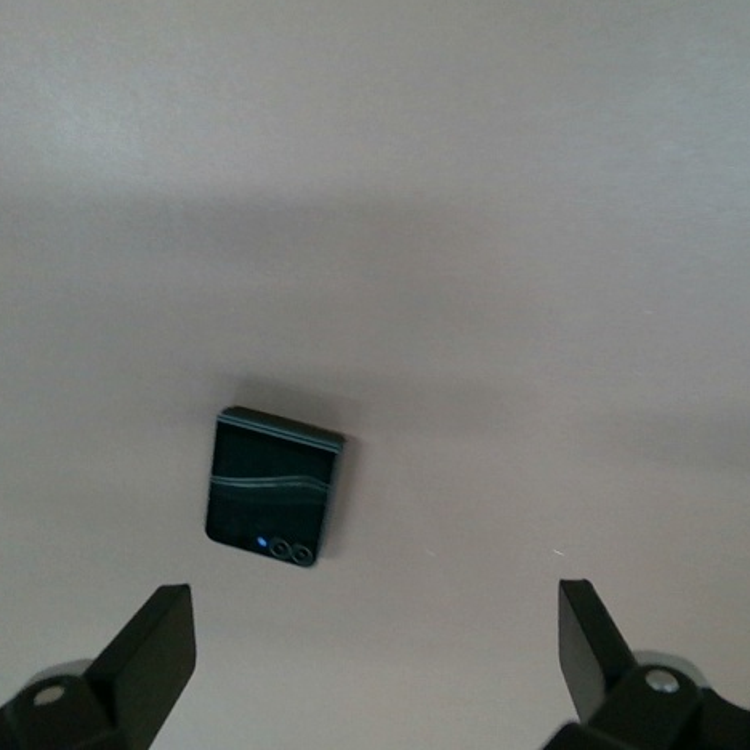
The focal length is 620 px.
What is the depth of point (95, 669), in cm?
11.4
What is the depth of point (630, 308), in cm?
30.5
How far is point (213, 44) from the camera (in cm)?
29.9
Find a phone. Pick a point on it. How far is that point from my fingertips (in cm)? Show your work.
Where the fingertips would meet: pixel (376, 593), depth ~ 16.4 cm
Phone: pixel (274, 486), depth ~ 34.6 cm
Ahead = object depth - fingertip depth = 34.6 - 16.4 = 18.2 cm
Right of the fingertips ~ -6.9 cm
Down from the fingertips ~ 0.6 cm
Straight-line distance = sqrt(ahead**2 + right**2 + down**2) = sqrt(18.2**2 + (-6.9)**2 + 0.6**2) = 19.5 cm
